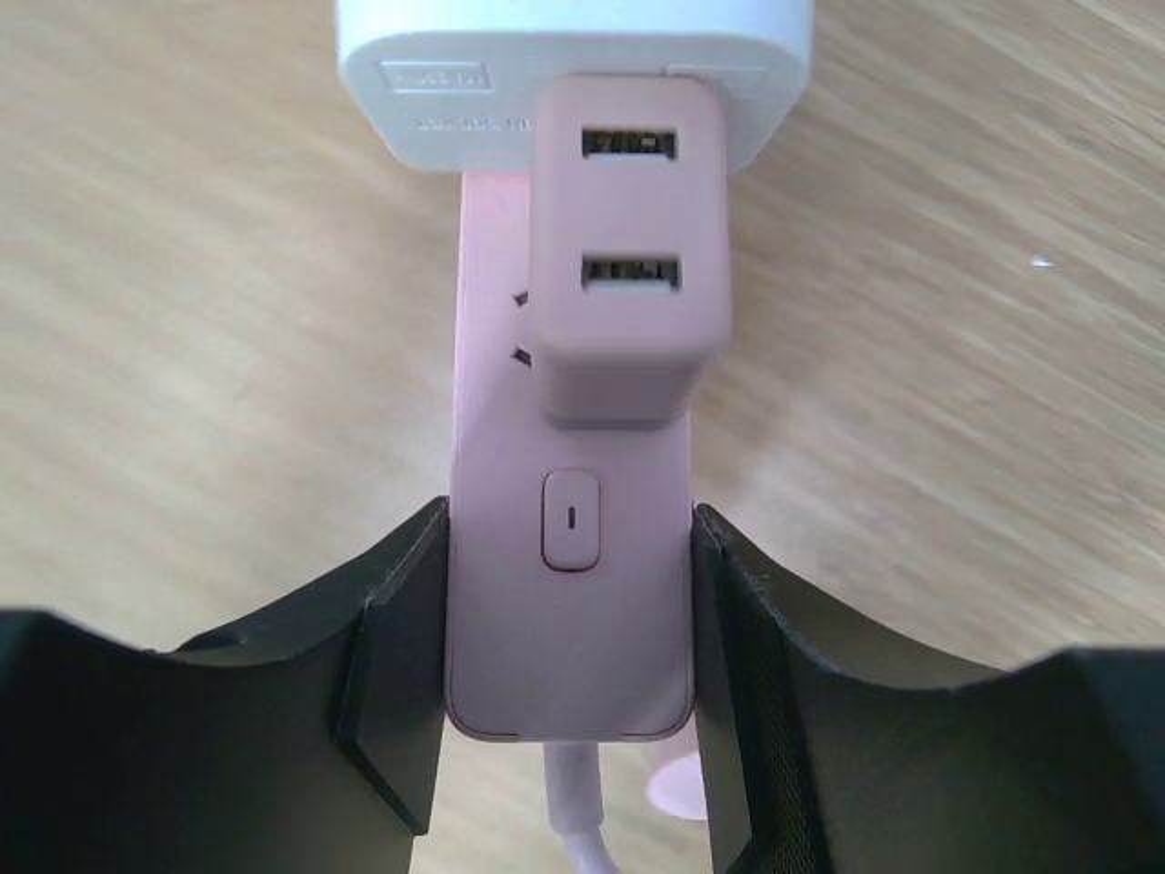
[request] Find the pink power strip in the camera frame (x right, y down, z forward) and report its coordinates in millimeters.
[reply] [-3, 36, 127]
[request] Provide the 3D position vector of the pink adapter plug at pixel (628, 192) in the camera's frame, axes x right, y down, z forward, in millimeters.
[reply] [6, -34, 99]
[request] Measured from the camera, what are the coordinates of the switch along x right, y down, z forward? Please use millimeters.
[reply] [-3, 10, 129]
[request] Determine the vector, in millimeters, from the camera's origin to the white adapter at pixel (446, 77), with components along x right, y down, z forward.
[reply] [-20, -51, 101]
